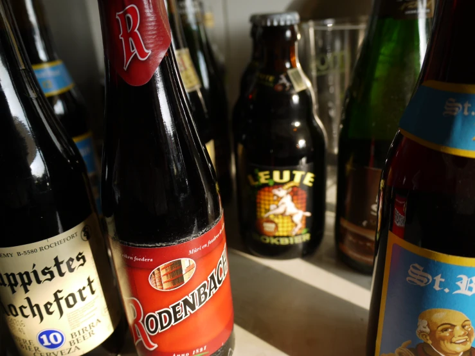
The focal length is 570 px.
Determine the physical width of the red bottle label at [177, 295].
I'd put it at 64 mm.
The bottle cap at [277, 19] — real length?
Roughly 33 mm.
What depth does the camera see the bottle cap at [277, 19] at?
Roughly 402 mm from the viewpoint.
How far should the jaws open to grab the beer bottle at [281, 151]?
I'd put it at 65 mm.
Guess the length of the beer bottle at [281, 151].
Approximately 182 mm.
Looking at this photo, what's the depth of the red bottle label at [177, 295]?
Around 339 mm.
